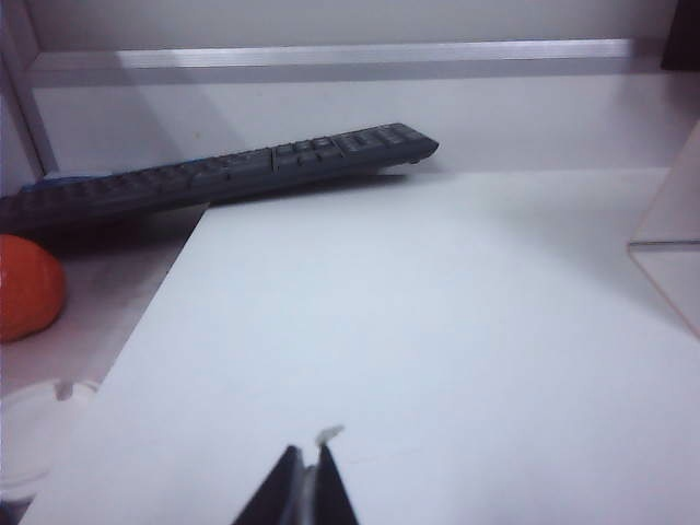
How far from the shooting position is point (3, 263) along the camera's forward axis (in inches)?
13.11

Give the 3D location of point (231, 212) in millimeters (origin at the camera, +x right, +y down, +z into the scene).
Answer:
(-112, -45, 436)

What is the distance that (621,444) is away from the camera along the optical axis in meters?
0.218

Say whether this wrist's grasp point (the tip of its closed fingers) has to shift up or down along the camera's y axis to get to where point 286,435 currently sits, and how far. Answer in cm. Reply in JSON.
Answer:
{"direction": "down", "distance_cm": 4.0}

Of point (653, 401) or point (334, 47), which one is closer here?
point (653, 401)

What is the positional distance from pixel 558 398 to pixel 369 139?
333 mm

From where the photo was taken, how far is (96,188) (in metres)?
0.464

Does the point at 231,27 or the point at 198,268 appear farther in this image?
the point at 231,27

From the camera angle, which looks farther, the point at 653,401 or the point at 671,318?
the point at 671,318

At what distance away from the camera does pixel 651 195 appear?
448 mm

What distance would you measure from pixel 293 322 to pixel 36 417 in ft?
0.500

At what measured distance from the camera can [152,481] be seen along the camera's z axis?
20.6 centimetres

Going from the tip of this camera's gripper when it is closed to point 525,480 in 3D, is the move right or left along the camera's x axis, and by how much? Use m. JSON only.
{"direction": "right", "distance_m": 0.077}

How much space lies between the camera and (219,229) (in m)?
0.408

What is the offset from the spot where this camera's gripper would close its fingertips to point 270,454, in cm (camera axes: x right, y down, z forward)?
(-2.9, 4.5, 12.2)

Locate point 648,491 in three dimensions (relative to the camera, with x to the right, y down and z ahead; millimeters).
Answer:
(114, 90, 197)

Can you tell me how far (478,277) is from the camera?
13.30 inches

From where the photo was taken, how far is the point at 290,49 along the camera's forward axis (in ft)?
1.756

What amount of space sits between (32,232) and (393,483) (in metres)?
0.374

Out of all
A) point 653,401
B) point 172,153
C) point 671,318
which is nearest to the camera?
point 653,401

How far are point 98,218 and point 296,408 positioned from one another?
0.286 metres

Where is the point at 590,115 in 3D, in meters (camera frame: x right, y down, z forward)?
(0.259, -0.167, 0.561)

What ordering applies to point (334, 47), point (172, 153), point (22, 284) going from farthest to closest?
point (172, 153), point (334, 47), point (22, 284)

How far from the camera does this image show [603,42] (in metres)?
0.531

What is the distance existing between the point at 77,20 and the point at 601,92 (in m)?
0.573

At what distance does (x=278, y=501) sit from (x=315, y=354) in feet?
0.634

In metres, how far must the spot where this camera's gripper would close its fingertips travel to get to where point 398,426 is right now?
0.142
